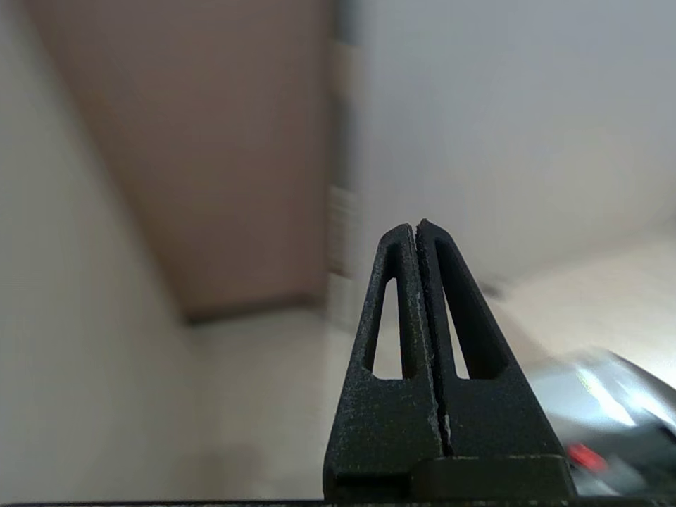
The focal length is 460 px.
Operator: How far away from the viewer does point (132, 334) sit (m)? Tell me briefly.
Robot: About 0.549 metres from the camera.
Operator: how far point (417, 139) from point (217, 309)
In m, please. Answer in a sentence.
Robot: They're about 0.509 metres apart.
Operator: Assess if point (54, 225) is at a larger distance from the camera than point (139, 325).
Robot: No.
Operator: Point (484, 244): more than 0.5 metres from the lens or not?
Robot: Yes.
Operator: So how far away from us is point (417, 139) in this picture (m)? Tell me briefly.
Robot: 0.570 metres from the camera.
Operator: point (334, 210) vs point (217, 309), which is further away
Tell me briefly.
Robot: Point (217, 309), I'd say.
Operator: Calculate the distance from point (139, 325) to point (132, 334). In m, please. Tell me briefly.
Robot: Close to 0.039 metres.
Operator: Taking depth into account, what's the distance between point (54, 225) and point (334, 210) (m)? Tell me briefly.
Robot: 0.390 metres or so.
